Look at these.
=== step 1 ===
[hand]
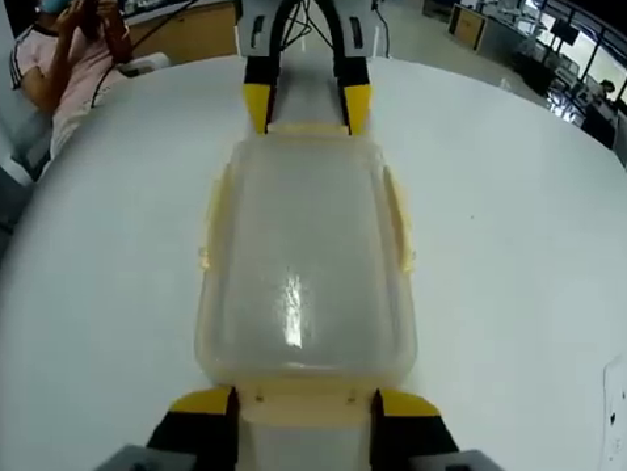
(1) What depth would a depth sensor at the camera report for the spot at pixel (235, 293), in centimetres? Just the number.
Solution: 13.0
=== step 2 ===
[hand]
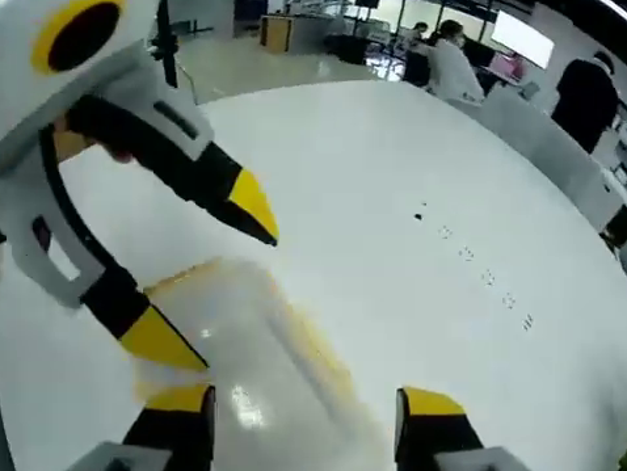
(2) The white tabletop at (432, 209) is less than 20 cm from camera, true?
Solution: no
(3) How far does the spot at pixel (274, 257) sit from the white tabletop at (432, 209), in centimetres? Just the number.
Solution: 23.4
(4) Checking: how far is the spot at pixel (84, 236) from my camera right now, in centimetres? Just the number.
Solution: 7.8
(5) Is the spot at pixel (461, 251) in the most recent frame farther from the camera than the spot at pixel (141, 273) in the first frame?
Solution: yes
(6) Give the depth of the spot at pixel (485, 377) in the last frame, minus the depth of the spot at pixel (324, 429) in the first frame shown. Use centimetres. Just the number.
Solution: 11.2
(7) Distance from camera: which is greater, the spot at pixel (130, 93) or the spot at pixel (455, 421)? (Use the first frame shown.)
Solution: spot at pixel (130, 93)
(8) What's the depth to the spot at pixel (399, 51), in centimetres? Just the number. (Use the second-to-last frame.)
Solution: 242.2
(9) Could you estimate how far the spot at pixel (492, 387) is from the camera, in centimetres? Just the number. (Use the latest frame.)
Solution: 20.5
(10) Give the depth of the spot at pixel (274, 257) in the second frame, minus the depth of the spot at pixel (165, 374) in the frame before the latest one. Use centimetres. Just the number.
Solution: 16.7
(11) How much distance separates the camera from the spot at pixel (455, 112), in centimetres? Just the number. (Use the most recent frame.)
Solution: 73.2
